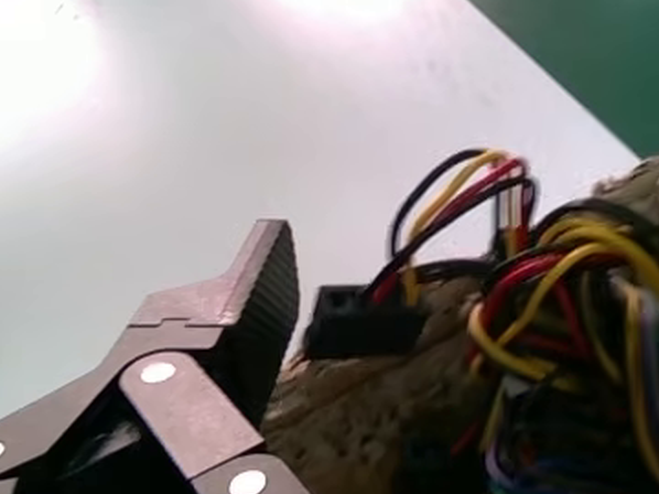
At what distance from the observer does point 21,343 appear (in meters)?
0.58

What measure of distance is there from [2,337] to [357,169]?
0.26m

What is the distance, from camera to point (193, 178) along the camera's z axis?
628mm

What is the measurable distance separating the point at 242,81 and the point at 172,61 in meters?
0.08

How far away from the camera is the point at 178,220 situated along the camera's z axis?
60.6 centimetres

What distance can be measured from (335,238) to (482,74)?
0.600 feet

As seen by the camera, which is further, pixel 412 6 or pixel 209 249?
pixel 412 6

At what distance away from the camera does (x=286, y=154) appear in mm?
619

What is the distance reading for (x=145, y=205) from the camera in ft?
2.04

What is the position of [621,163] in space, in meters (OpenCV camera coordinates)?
(0.204, -0.058, 0.533)

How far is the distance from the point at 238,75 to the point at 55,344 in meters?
0.26

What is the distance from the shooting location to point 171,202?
24.39 inches

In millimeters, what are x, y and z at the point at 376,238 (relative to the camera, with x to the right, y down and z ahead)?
(33, -6, 550)

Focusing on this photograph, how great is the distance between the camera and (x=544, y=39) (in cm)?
162.4

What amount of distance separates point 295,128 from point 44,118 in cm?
22.4

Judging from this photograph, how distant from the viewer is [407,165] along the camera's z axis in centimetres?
58.2

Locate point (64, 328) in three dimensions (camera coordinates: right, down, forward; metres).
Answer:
(-0.171, 0.053, 0.573)

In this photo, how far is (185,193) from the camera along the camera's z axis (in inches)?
24.44

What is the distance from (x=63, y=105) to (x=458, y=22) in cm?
34.0
